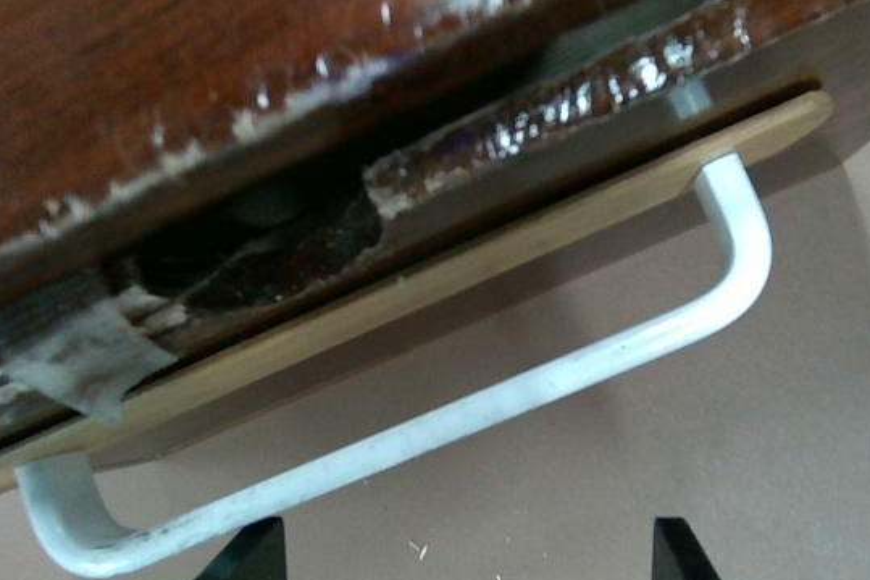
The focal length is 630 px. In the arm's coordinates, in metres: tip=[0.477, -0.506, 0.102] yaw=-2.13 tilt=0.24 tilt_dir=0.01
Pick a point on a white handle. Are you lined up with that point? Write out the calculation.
White handle: at (78, 532)
Spot straight below the gripper: (519, 485)
Error right in the picture: about -0.079 m
Error up in the picture: about 0.013 m (measured parallel to the ground, though from here the point appears below the landing spot)
Picture right, in the arm's axes = (cos(yaw), sin(yaw)) = (cos(-2.13), sin(-2.13)) = (-0.531, -0.848)
Picture up, in the arm's axes = (-sin(yaw), cos(yaw)) = (0.848, -0.531)
Move = error right * picture right + error up * picture up = -0.079 * (-0.531, -0.848) + 0.013 * (0.848, -0.531) = (0.053, 0.060) m
Target = tip + move = (0.477, -0.506) + (0.053, 0.060) = (0.530, -0.446) m
Length of the move = sqrt(0.053^2 + 0.060^2) = 0.080 m
Lined up (within 0.02 m)? 0.080 >= 0.02, so no
